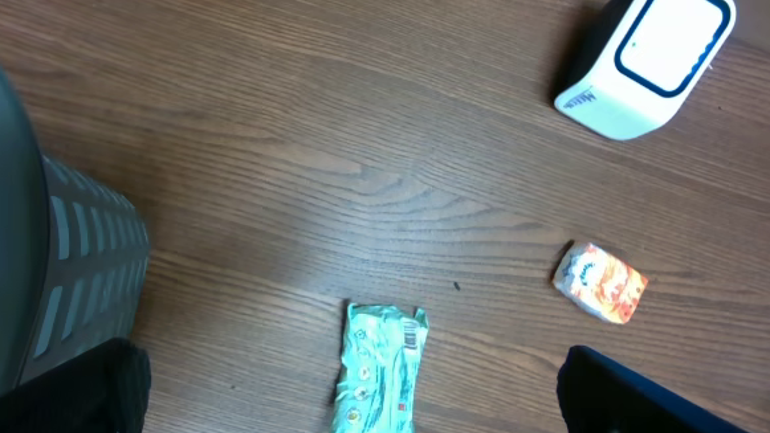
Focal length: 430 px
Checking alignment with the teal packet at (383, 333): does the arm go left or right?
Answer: Right, no doubt.
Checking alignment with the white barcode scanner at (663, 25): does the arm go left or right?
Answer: Right, no doubt.
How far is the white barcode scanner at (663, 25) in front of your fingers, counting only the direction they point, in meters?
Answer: The white barcode scanner at (663, 25) is 0.319 meters ahead.
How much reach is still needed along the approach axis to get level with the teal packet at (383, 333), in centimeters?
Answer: That'd be 21.7 centimeters.
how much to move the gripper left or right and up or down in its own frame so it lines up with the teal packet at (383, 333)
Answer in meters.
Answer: The alignment correction needed for the teal packet at (383, 333) in the gripper's own frame is 0.030 meters right and 0.184 meters down.
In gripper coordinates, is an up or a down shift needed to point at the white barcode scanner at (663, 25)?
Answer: In the end effector's frame, the vertical direction toward the white barcode scanner at (663, 25) is up.
